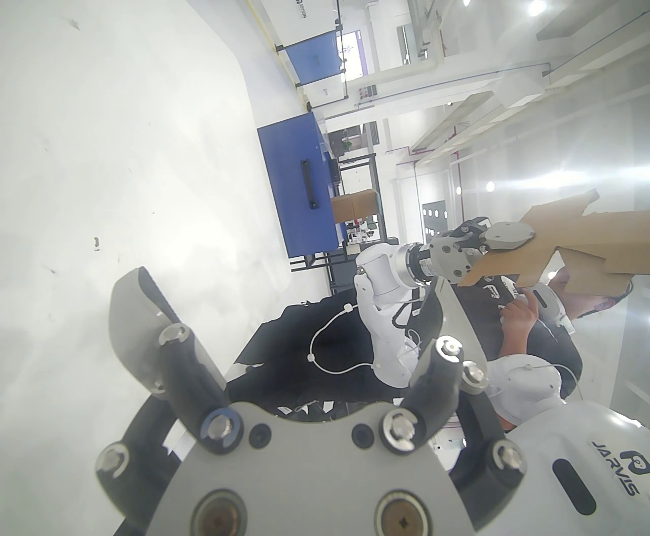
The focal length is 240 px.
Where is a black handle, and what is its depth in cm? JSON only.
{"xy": [303, 162], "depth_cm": 68.5}
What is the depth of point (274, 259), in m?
0.612
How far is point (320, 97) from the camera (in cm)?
539.0
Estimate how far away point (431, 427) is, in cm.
6.3
